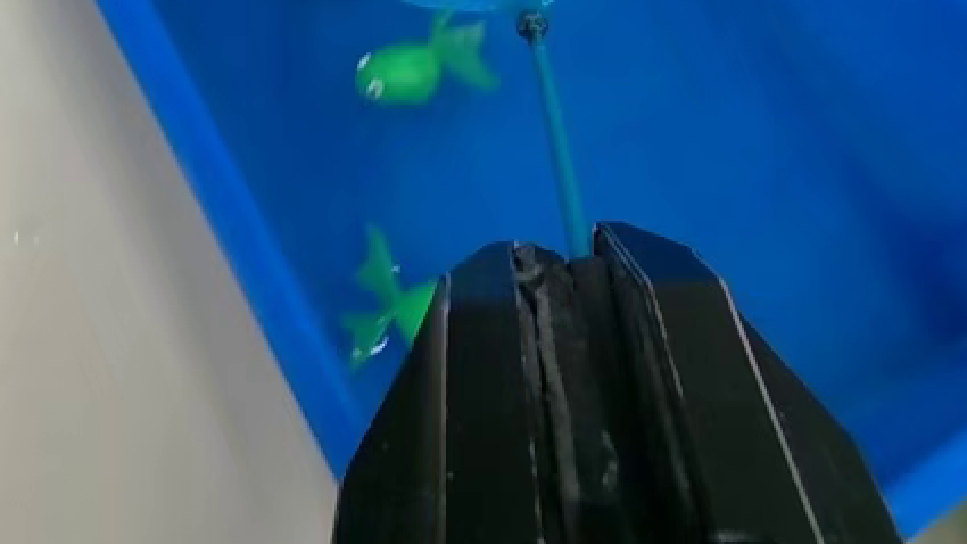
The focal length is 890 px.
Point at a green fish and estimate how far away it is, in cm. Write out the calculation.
Location: (401, 71)
Opposite edges: (356, 73), (479, 48)
Span in the image = sqrt((479 - 356)**2 + (73 - 48)**2) = 126 px
Actual span ~ 3.7 cm
Depth = focal length * actual span / span in the image = 890 * 3.7 / 126 = 26.1 cm
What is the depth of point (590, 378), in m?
0.069
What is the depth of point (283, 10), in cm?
26.8
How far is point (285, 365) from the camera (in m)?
0.167
